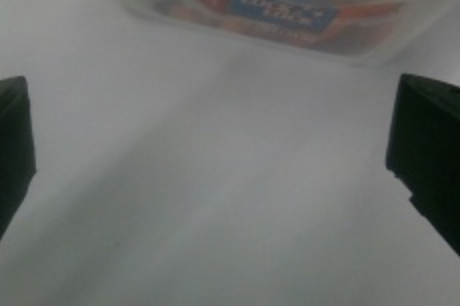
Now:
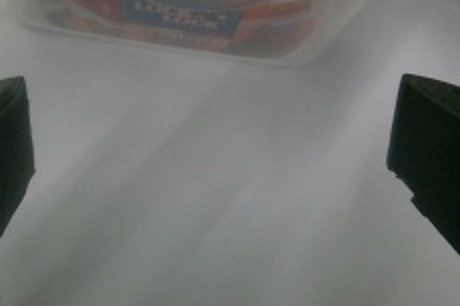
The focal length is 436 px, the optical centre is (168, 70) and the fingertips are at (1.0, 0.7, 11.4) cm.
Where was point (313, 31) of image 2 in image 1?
[391, 33]
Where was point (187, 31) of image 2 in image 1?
[281, 25]
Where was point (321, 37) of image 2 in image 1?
[397, 40]
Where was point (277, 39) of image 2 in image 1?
[360, 38]
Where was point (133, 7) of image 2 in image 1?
[239, 0]
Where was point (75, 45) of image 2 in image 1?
[172, 32]
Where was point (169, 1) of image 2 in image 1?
out of view
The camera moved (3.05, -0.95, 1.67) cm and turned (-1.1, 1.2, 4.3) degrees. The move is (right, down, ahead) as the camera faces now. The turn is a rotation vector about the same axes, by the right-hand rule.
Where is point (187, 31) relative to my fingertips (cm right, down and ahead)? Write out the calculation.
Same point in image 1: (281, 25)
Lens distortion: small
Corrected for the turn = (281, 25) rotated by (1.1, -1.2, -4.3) degrees = (268, 9)
Disparity in x = 268 - 187 = 81 px
Pixels from centre = 268 - 168 = 100 px
Depth = (focal length * move right - pixels from centre * move ahead) / disparity = (436 * 3.05 - 100 * 1.67) / 81 = (1329.8 - 167) / 81 = 1162.8 / 81 = 14.4 cm
Right of the camera = (x - centre x) * depth / focal length = (187 - 168) * 14.4 / 436 = 0.6 cm
Down from the camera = (y - centre y) * depth / focal length = (31 - 70) * 14.4 / 436 = -1.3 cm
Offset = (right, down, depth) - fingertips = (0.6, -1.3, 14.4) - (1.0, 0.7, 11.4) = (-0.4, -2.0, 3.0) cm
Between the fingers? no
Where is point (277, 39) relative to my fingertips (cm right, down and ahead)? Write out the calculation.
Same point in image 1: (360, 38)
Lens distortion: small
Corrected for the turn = (360, 38) rotated by (1.1, -1.2, -4.3) degrees = (346, 16)
Disparity in x = 346 - 277 = 69 px
Pixels from centre = 346 - 168 = 178 px
Depth = (focal length * move right - pixels from centre * move ahead) / disparity = (436 * 3.05 - 178 * 1.67) / 69 = (1329.8 - 297.26) / 69 = 1032.54 / 69 = 15.0 cm
Right of the camera = (x - centre x) * depth / focal length = (277 - 168) * 15.0 / 436 = 3.8 cm
Down from the camera = (y - centre y) * depth / focal length = (39 - 70) * 15.0 / 436 = -1.1 cm
Offset = (right, down, depth) - fingertips = (3.8, -1.1, 15.0) - (1.0, 0.7, 11.4) = (2.8, -1.8, 3.6) cm
Between the fingers? no
